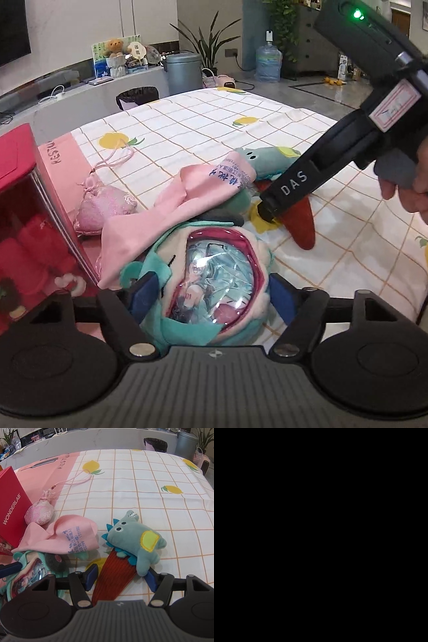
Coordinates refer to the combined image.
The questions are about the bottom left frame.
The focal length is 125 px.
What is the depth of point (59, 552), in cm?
11.8
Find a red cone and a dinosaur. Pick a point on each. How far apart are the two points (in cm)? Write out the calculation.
Red cone: pixel (113, 574), depth ≈ 13.0 cm
Dinosaur: pixel (136, 542), depth ≈ 12.6 cm
Difference in the image plane ≈ 4.2 cm
Depth difference = 13.0 − 12.6 = 0.4 cm
Distance = √(difference in the image plane² + depth difference²) = √(4.2² + 0.4²) = 4.2 cm
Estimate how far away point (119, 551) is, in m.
0.137
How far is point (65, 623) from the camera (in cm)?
4.4
